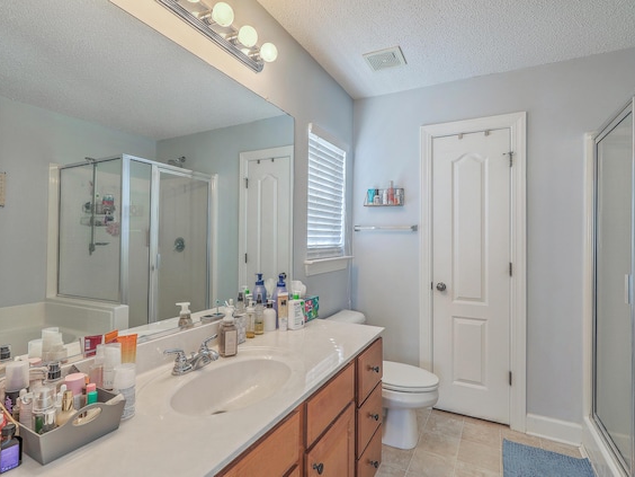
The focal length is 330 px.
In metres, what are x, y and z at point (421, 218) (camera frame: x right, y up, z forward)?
(0.77, 0.15, 2.46)

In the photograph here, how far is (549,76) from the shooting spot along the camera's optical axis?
2139 mm

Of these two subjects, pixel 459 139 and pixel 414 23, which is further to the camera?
pixel 459 139

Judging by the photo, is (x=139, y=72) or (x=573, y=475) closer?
(x=139, y=72)

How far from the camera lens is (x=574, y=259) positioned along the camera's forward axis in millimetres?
2066

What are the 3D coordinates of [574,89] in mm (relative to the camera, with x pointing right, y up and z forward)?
(1617, 934, 2084)

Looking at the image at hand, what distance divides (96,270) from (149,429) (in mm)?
532

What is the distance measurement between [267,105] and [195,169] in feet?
1.82

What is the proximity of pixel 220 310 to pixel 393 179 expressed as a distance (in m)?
1.67

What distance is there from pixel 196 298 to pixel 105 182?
0.60 m

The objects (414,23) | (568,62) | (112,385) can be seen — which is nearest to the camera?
(112,385)

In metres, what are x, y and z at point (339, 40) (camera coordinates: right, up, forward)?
(0.13, 1.15, 1.92)

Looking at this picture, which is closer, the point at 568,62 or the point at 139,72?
the point at 139,72

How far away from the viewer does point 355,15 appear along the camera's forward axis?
1706 millimetres

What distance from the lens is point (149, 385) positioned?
1.04m

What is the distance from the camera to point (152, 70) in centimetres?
122

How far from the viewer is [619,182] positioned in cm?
169

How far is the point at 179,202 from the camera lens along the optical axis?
4.51ft

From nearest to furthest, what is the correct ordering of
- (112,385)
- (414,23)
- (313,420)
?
(112,385)
(313,420)
(414,23)

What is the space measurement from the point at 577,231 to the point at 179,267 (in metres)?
2.29

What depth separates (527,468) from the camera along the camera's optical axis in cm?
183

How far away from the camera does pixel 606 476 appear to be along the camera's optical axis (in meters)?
1.64

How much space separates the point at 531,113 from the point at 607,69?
440mm
